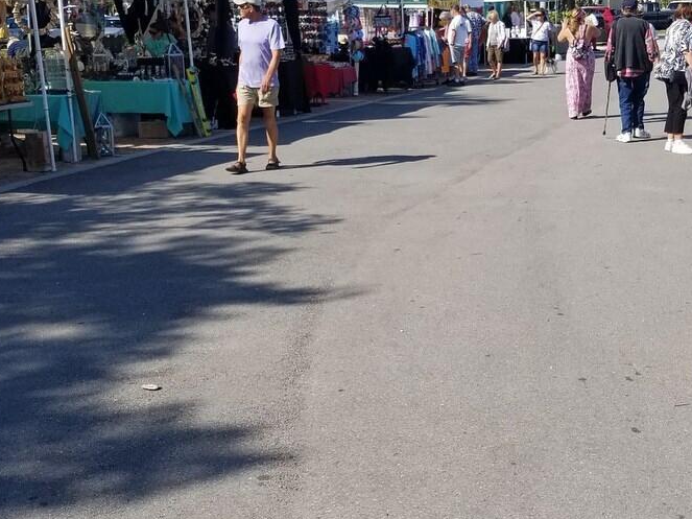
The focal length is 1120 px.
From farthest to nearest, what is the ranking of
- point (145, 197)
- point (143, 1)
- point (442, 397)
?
point (143, 1) > point (145, 197) > point (442, 397)

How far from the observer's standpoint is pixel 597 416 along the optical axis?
16.2 feet

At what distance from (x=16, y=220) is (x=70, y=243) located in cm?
121

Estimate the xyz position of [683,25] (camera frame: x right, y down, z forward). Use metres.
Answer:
(3.97, -2.76, 13.09)

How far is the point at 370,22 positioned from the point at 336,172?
19.5m

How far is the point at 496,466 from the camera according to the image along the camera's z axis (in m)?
4.44

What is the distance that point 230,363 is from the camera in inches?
228

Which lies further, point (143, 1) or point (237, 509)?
point (143, 1)

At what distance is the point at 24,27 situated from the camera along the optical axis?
19.9m

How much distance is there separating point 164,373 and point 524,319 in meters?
2.11

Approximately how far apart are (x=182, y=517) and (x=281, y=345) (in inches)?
82.4

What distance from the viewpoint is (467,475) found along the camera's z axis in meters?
4.36

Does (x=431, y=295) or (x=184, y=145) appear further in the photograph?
(x=184, y=145)

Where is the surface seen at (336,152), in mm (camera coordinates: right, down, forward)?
(-114, -1304, 13697)

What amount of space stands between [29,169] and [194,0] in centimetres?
739

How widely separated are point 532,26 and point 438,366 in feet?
92.3

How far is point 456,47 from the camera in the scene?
26.7m

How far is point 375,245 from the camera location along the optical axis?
843 centimetres

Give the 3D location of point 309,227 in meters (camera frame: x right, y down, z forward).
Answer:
(-0.30, -0.26, 9.15)

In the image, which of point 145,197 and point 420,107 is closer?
point 145,197

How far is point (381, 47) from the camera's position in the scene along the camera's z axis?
23741mm

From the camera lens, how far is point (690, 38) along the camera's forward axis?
13.1 metres

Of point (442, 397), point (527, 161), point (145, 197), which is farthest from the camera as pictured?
point (527, 161)
